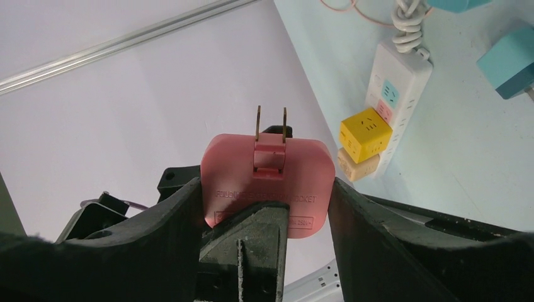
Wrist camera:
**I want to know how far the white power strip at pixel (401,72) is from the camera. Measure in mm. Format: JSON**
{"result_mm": 350}

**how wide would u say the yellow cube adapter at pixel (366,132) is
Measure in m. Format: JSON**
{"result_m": 0.079}

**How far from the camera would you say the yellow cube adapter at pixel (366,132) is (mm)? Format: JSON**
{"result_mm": 430}

